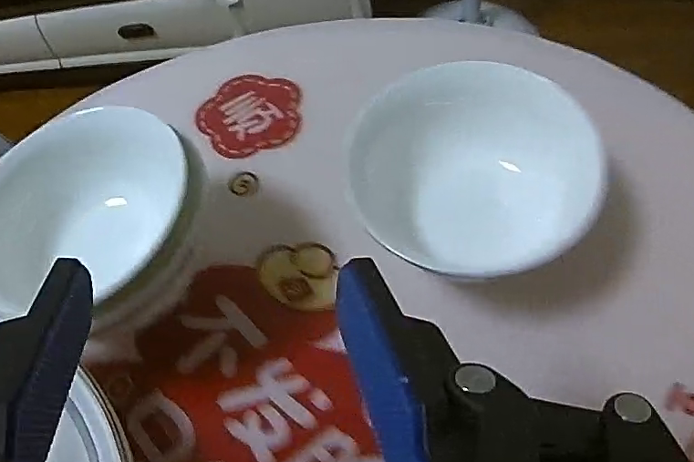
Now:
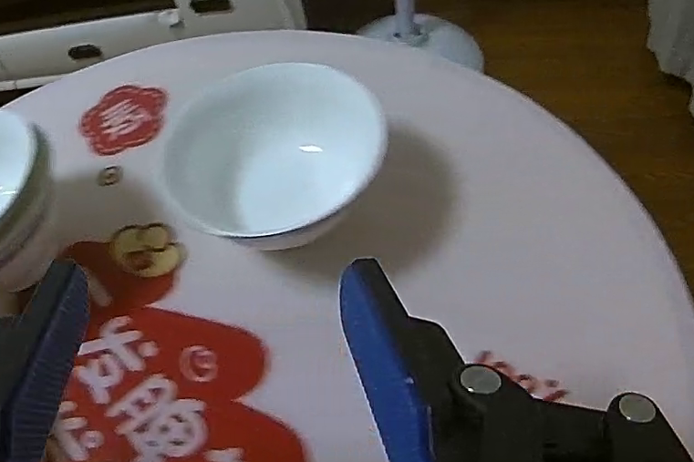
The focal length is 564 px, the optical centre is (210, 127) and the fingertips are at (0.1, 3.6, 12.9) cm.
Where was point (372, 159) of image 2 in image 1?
[595, 178]
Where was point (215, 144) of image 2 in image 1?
[390, 153]
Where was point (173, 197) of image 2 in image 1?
[363, 217]
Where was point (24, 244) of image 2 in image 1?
[157, 271]
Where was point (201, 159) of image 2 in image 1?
[379, 170]
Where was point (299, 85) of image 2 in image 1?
[487, 87]
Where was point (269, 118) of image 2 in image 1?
[451, 125]
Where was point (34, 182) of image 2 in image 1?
[188, 198]
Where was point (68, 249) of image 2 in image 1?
[202, 273]
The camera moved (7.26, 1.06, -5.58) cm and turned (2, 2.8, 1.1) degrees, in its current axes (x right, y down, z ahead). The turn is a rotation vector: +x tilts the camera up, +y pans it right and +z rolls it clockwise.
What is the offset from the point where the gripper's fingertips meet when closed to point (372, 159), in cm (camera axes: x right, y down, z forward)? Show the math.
Match in image 1: (595, 178)
Lens distortion: too large to triangulate
Depth by eye ~ 25.0 cm
Right of the camera ~ 7.4 cm
Down from the camera ~ 1.5 cm
From the fingertips = (right, down, depth) - fingertips = (7.4, 1.5, 25.0) - (0.1, 3.6, 12.9) = (7.3, -2.1, 12.1) cm
Between the fingers? no
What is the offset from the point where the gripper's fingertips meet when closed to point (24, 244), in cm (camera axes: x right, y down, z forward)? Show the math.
Match in image 1: (157, 271)
Lens distortion: too large to triangulate
Depth by eye ~ 28.3 cm
Right of the camera ~ -9.9 cm
Down from the camera ~ 6.2 cm
From the fingertips = (right, down, depth) - fingertips = (-9.9, 6.2, 28.3) - (0.1, 3.6, 12.9) = (-10.0, 2.6, 15.4) cm
Between the fingers? no
